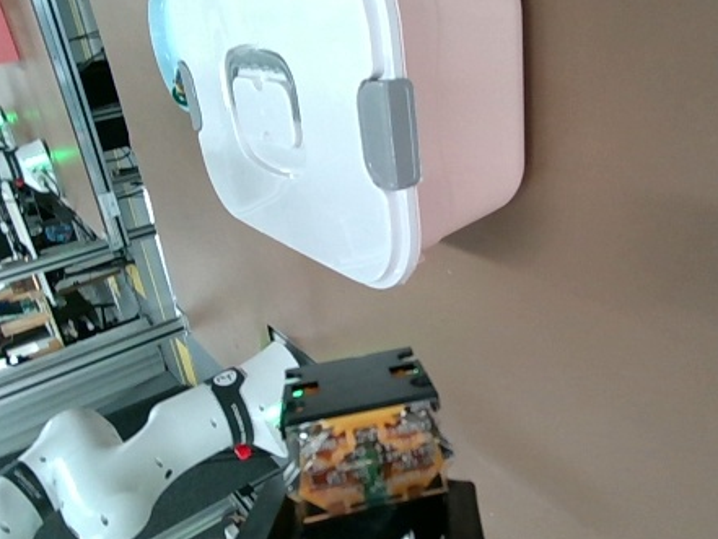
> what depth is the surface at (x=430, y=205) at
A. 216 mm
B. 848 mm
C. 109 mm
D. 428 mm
D
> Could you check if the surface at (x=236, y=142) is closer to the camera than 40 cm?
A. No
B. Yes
A
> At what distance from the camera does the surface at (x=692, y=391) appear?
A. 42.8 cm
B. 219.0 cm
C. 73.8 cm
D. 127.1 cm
A
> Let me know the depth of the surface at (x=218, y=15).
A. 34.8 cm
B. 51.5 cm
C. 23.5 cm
B
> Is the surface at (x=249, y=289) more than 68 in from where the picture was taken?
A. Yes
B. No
B
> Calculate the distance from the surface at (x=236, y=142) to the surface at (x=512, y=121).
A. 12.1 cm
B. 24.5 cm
B
